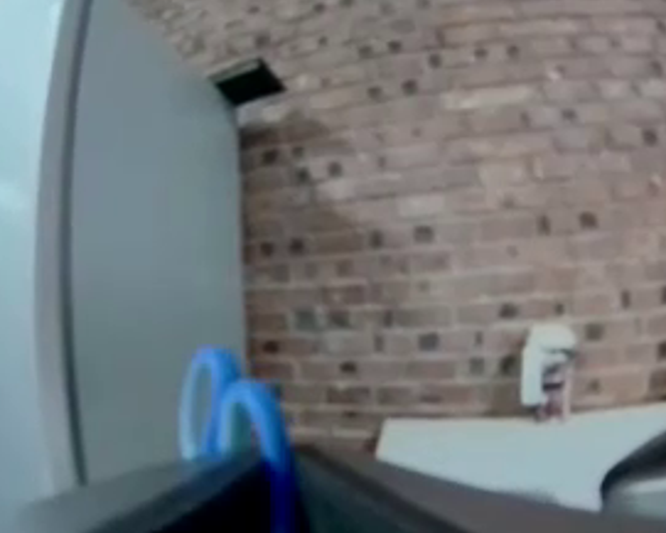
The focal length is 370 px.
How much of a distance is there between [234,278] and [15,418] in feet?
1.689

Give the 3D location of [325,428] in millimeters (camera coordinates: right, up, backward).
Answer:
(-10, -378, -826)

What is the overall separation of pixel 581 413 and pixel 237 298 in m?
0.770

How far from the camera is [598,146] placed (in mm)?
735

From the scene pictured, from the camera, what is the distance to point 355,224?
0.839 m

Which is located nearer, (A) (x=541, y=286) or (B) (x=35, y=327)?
(B) (x=35, y=327)

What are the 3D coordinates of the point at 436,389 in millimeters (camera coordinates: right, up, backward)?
(227, -264, -784)

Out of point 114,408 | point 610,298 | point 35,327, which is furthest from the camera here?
point 610,298

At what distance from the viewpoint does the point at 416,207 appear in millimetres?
813

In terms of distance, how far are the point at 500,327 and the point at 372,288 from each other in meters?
0.285

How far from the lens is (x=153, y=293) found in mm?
494

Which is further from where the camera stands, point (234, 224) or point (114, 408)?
point (234, 224)

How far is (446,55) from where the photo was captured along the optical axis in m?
0.813

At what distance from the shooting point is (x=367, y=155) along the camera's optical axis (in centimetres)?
84.2

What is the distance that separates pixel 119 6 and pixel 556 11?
96.2 cm

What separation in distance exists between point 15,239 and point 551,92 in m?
1.016

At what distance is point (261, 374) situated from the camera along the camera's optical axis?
866 millimetres

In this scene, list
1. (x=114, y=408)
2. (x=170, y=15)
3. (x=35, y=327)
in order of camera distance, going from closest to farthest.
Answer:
1. (x=35, y=327)
2. (x=114, y=408)
3. (x=170, y=15)

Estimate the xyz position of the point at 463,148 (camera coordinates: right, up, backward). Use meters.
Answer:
(0.292, 0.259, -0.797)

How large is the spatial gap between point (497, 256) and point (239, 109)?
728 mm

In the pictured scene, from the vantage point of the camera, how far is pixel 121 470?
38.6 centimetres

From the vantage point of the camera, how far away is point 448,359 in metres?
0.783
